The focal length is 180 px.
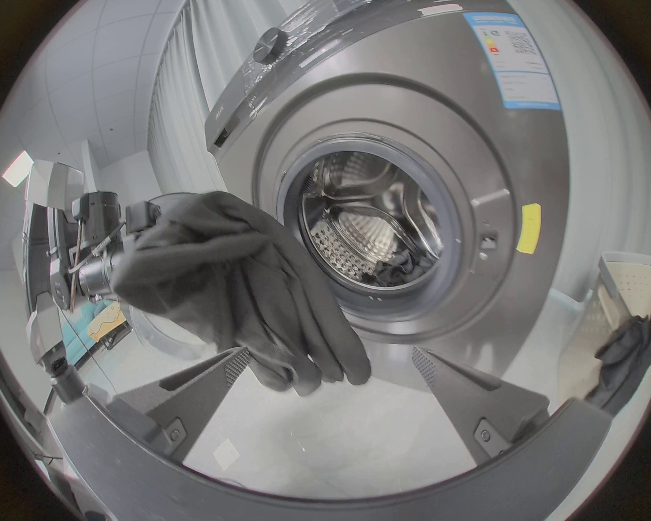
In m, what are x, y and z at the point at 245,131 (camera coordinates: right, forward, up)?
(-0.147, 0.260, 0.236)

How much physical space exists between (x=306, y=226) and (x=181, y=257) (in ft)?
1.12

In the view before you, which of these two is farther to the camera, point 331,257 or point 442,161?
point 331,257

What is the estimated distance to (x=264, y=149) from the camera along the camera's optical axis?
0.27 metres

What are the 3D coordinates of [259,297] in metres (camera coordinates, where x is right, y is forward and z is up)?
(-0.056, 0.142, -0.032)

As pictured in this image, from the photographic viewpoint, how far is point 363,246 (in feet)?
1.91

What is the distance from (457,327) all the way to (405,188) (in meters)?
0.36

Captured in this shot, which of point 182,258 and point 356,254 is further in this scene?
point 356,254

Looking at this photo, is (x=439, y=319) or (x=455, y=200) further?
(x=439, y=319)

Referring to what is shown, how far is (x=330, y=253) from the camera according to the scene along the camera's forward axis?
0.47 m

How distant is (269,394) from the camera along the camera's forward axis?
54.1cm

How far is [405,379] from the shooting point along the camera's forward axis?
15.29 inches

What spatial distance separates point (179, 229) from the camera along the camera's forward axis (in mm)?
90

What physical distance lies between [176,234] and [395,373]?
52.1cm

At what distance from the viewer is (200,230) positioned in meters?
0.10

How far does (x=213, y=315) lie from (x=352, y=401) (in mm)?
531

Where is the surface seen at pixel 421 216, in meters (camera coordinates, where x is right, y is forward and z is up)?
(0.268, 0.448, 0.124)

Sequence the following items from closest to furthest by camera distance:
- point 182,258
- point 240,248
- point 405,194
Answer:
1. point 182,258
2. point 240,248
3. point 405,194

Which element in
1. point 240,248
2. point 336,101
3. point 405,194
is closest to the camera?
point 240,248

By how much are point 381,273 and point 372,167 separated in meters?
0.30

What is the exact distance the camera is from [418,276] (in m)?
0.39

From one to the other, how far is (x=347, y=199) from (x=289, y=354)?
0.53 m

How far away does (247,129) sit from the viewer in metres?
0.25
